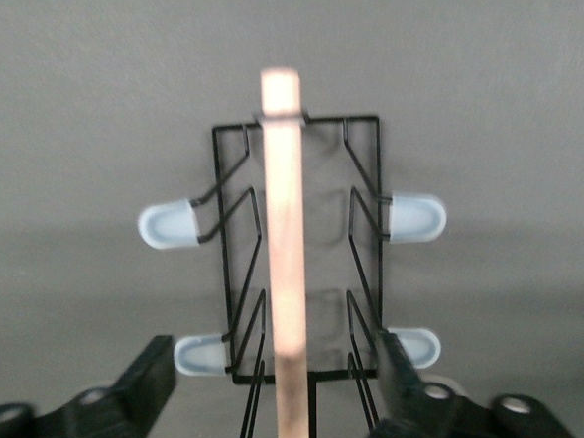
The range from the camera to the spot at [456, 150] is 12.1 inches.
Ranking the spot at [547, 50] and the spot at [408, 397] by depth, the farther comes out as the spot at [547, 50].
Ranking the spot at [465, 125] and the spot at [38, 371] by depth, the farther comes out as the spot at [38, 371].
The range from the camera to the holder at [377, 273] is 13.0 inches.
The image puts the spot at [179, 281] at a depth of 13.3 inches.
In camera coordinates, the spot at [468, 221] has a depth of 12.5 inches.
